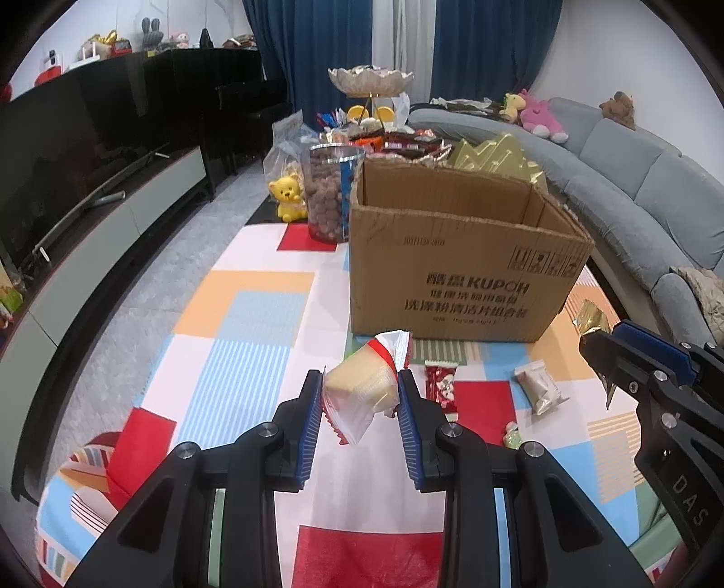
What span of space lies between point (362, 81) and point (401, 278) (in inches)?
18.87

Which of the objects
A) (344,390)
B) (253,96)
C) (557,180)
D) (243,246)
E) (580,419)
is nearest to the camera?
(344,390)

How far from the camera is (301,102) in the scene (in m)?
1.991

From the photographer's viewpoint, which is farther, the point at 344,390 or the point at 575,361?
the point at 575,361

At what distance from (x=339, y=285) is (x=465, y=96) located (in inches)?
104.85

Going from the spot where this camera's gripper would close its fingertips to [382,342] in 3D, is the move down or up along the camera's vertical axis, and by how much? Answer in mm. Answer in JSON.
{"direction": "up", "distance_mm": 19}

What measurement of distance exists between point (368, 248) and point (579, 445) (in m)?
0.303

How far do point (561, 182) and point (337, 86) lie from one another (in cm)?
118.7

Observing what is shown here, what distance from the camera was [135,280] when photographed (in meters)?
1.017

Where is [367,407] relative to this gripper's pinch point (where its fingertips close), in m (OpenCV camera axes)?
(0.004, 0.004, -0.028)

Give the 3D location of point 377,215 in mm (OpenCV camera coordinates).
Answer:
(14, -67, 197)

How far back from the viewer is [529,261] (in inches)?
8.18

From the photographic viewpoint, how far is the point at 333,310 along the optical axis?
336mm

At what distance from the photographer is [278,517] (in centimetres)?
17.7

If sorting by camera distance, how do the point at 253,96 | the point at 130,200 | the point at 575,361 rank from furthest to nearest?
the point at 253,96 → the point at 130,200 → the point at 575,361

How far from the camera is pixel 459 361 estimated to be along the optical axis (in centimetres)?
28.4

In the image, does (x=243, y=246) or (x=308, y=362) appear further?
(x=243, y=246)

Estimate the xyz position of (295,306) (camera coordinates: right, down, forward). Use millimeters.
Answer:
(-78, -1, 340)

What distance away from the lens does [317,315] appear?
13.02 inches

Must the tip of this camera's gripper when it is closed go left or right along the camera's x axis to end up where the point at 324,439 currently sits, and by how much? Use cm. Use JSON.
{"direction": "left", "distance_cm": 3.1}

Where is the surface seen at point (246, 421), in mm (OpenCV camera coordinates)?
(-108, 110, 237)

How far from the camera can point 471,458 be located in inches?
2.49

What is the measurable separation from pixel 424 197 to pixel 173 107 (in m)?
1.778

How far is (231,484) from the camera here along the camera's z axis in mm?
53

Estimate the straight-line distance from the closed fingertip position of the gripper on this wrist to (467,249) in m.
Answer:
0.143

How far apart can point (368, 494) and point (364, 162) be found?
34.2 centimetres

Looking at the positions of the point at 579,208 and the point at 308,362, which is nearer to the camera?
the point at 308,362
